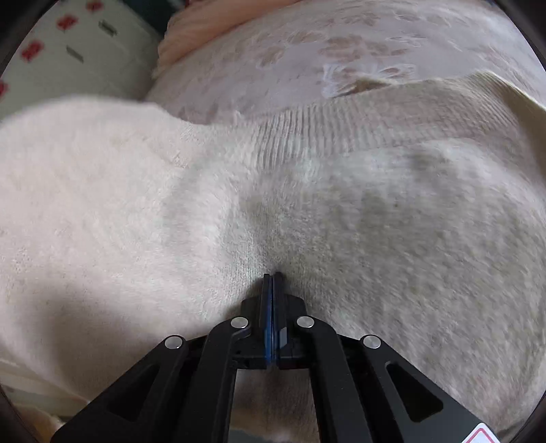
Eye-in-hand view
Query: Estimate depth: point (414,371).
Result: around 4.5cm
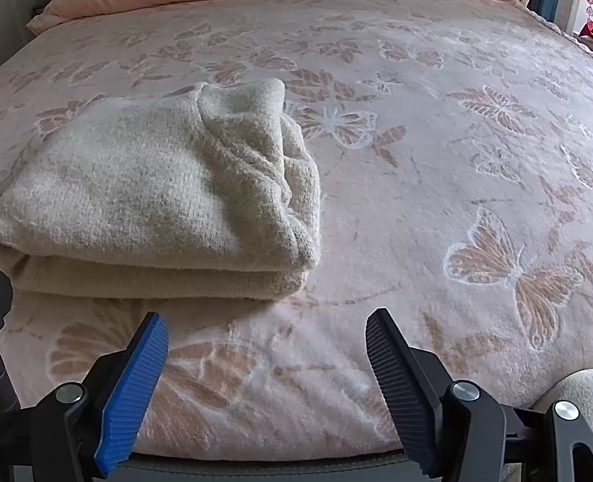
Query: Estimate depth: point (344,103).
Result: around 54.5cm
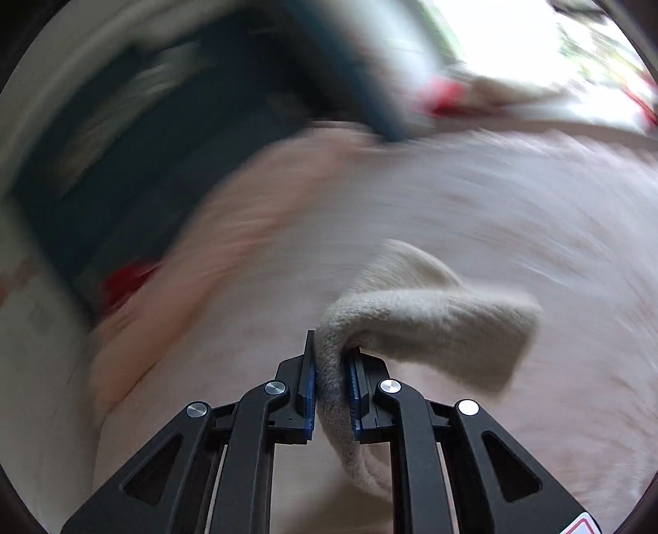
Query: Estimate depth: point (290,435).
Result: around 6.3cm
